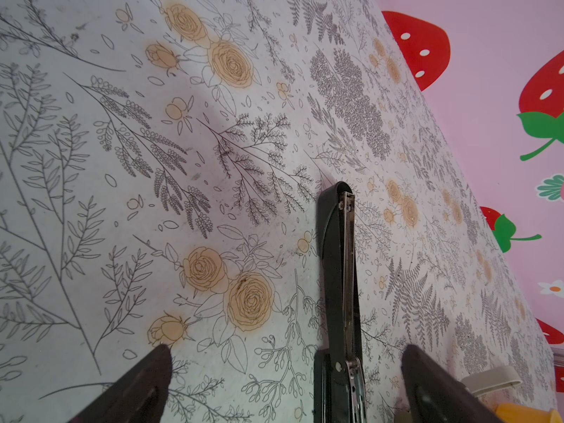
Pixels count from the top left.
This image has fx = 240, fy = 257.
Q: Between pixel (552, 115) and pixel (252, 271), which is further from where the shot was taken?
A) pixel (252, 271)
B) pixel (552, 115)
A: B
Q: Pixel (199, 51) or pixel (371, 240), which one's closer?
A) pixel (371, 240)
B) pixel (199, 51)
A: B
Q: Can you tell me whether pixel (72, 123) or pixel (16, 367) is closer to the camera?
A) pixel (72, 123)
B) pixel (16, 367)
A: B
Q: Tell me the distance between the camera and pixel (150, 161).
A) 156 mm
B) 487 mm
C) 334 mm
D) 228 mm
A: A
